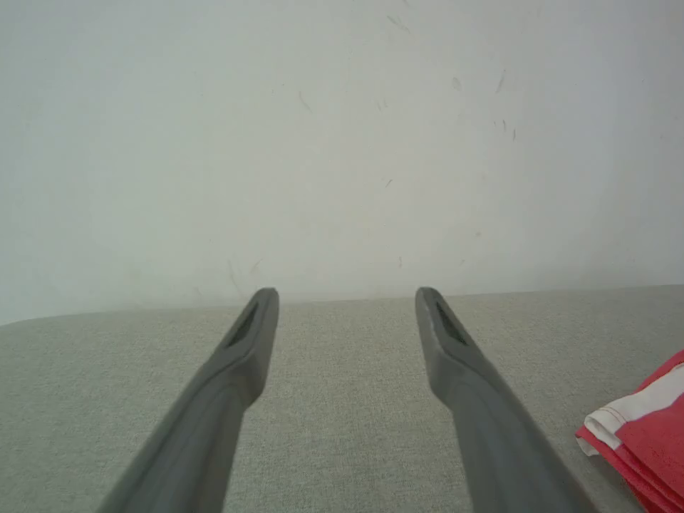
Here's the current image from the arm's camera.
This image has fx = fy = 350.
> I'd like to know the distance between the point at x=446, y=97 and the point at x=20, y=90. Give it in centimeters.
I get 53.1 cm.
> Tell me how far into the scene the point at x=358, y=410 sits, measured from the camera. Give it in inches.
10.2 in.
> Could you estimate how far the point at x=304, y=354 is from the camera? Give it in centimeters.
32.5 cm from the camera.
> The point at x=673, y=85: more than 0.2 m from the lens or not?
Yes.
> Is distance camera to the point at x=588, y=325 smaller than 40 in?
Yes.
